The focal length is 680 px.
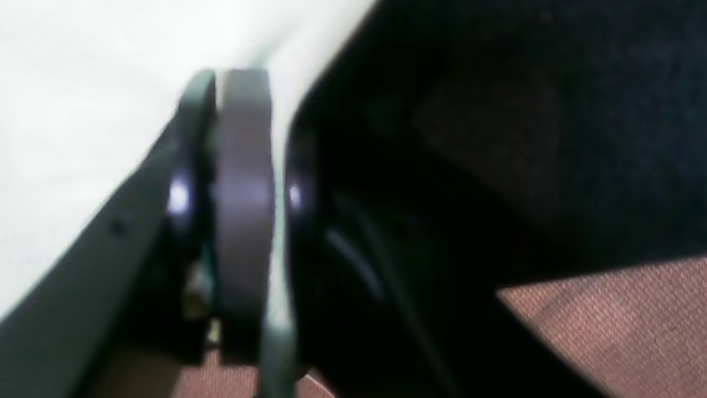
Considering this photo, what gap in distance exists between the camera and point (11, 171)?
131 mm

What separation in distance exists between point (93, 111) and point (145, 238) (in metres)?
0.056

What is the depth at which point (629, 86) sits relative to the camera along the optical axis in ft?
0.347

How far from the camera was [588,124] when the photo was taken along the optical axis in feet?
0.357

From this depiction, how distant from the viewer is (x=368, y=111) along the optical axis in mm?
109

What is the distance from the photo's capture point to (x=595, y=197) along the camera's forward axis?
11.3 centimetres

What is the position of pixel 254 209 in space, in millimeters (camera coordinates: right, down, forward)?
(-13, 1, 89)

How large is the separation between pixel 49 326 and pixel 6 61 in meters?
0.080

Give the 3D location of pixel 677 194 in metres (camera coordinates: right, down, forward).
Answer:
(0.048, -0.001, 0.110)

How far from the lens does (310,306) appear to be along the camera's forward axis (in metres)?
0.096

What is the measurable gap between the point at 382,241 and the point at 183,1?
0.193 ft

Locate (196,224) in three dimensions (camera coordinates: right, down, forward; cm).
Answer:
(-2.1, 0.3, 9.0)

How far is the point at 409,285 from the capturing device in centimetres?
7.5

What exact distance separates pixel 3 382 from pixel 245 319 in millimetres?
40

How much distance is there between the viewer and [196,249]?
0.092m

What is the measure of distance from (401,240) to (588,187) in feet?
0.141

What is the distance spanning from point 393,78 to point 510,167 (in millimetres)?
24

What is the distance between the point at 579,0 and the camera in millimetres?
103
